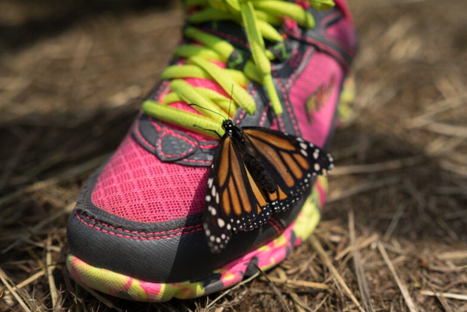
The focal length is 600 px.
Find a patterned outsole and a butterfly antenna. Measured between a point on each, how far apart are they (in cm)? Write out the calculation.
Patterned outsole: pixel (216, 276), depth ≈ 28.0 cm
Butterfly antenna: pixel (209, 110), depth ≈ 29.0 cm
Difference in the image plane ≈ 7.9 cm
Depth difference = 29.0 - 28.0 = 1.0 cm
Straight-line distance = √(difference in the image plane² + depth difference²) = √(7.9² + 1.0²) = 8.0 cm
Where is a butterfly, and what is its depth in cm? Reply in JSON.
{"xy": [256, 179], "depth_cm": 27.0}
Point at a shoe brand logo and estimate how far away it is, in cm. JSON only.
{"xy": [319, 98], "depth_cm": 33.9}
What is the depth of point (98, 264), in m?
0.26
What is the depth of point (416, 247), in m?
0.33
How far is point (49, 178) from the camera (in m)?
0.37
